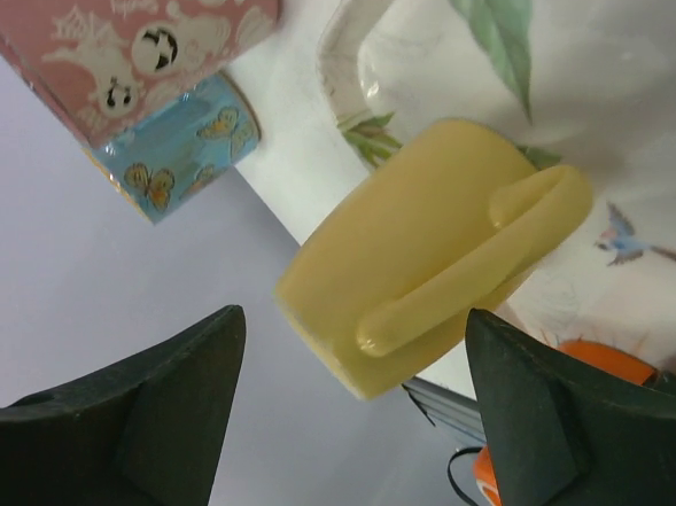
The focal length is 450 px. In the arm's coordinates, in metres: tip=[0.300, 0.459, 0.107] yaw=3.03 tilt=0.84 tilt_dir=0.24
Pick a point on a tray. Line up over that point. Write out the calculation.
Tray: pixel (605, 79)
Where the gripper would land: (403, 270)
Error right in the image ≈ 0.011 m
Error up in the image ≈ 0.048 m
Image right, in the arm's axes = (cos(yaw), sin(yaw)) = (cos(3.03), sin(3.03)) = (-0.994, 0.111)
Image up, in the arm's axes = (-sin(yaw), cos(yaw)) = (-0.111, -0.994)
Move = error right × image right + error up × image up = 0.011 × (-0.994, 0.111) + 0.048 × (-0.111, -0.994) = (-0.016, -0.046) m
Goal = tip + move = (0.300, 0.459) + (-0.016, -0.046) = (0.284, 0.413) m
Length of the move = √((-0.016)² + (-0.046)²) = 0.049 m
Lined up to begin with (within 0.02 m)? 0.049 ≥ 0.02, so no
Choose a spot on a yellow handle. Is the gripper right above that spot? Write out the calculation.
Yellow handle: pixel (534, 212)
Where the gripper would land: (403, 270)
Error right in the image ≈ 0.020 m
Error up in the image ≈ 0.020 m
Image right, in the arm's axes = (cos(yaw), sin(yaw)) = (cos(3.03), sin(3.03)) = (-0.994, 0.111)
Image up, in the arm's axes = (-sin(yaw), cos(yaw)) = (-0.111, -0.994)
Move = error right × image right + error up × image up = 0.020 × (-0.994, 0.111) + 0.020 × (-0.111, -0.994) = (-0.022, -0.018) m
Goal = tip + move = (0.300, 0.459) + (-0.022, -0.018) = (0.278, 0.441) m
Length of the move = √((-0.022)² + (-0.018)²) = 0.028 m
Lined up (within 0.02 m)? 0.028 ≥ 0.02, so no
